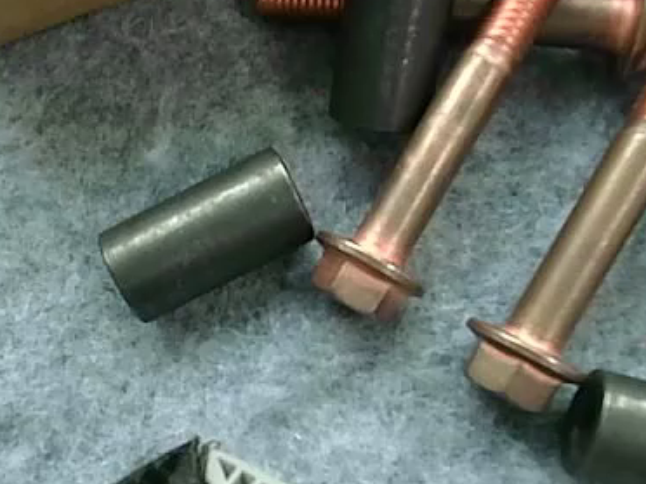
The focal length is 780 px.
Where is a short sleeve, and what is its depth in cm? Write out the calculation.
Location: (205, 231)
Edge pixels: (115, 283), (298, 190)
Apparent span = √((298 − 115)² + (283 − 190)²) = 205 px
Real span ≈ 3.4 cm
Depth = focal length × real span ÷ apparent span = 780 × 3.4 ÷ 205 = 12.9 cm
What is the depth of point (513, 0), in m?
0.13
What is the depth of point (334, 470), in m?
0.14
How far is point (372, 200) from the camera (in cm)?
14.3
